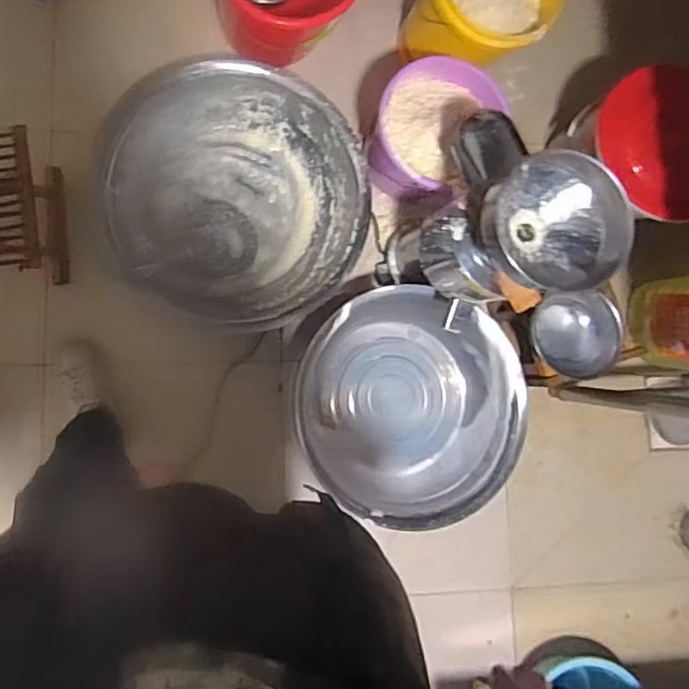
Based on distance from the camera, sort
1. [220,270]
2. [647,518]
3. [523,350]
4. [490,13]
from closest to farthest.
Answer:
[490,13], [220,270], [523,350], [647,518]

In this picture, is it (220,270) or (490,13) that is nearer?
(490,13)

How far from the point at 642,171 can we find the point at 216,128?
103.8cm

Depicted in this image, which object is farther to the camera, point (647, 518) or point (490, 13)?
point (647, 518)

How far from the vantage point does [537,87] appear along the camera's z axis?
1.767 metres

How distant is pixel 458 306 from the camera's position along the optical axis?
1.363 meters

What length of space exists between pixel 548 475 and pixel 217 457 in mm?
895

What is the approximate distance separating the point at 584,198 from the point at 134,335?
3.488ft

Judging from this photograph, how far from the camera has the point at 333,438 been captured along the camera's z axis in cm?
163.1

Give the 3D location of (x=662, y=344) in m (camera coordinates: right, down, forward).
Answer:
(0.821, -0.020, 1.752)

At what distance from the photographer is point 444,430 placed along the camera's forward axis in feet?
5.499

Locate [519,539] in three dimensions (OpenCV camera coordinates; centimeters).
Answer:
(43.6, 49.6, 174.0)

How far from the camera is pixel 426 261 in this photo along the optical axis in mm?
1334

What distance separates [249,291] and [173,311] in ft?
0.669

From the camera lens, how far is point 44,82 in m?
1.403

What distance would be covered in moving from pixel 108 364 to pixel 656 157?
141.0 centimetres

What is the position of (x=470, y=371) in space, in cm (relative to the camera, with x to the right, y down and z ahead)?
(30.9, 5.6, 165.2)

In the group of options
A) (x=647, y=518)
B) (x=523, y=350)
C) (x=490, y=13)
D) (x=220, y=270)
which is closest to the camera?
(x=490, y=13)

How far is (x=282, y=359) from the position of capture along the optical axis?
155.9 centimetres

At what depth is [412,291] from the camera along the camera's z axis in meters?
1.611

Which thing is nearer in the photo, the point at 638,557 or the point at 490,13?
the point at 490,13

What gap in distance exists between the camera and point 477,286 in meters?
1.262

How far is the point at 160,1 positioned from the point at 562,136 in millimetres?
1166
